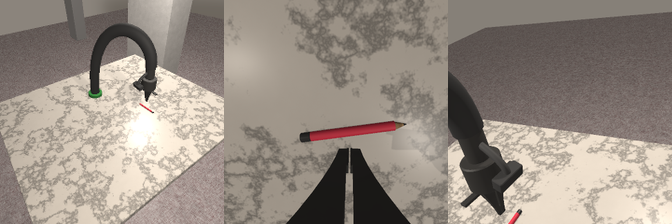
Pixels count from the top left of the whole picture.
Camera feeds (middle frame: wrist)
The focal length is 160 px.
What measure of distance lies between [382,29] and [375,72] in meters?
0.041

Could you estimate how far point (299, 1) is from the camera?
149 millimetres

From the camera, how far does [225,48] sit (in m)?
0.165

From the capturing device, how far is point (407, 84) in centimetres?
16.3

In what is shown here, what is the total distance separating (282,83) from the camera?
171 millimetres

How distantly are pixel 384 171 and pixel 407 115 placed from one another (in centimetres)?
7.6

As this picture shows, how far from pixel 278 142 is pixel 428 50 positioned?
0.626 ft

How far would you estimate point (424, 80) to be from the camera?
6.31 inches

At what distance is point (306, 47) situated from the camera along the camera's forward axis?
160 mm

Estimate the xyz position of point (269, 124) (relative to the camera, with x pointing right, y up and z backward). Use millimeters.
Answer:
(-75, -14, -185)

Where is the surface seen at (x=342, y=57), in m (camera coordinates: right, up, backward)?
(0.007, 0.055, -0.160)

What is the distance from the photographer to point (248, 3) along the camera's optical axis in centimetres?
15.3

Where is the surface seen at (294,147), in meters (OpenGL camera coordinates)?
(-0.049, -0.042, -0.191)

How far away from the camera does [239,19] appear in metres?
0.157

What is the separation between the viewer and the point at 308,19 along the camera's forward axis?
0.501ft

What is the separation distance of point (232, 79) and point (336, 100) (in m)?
0.110
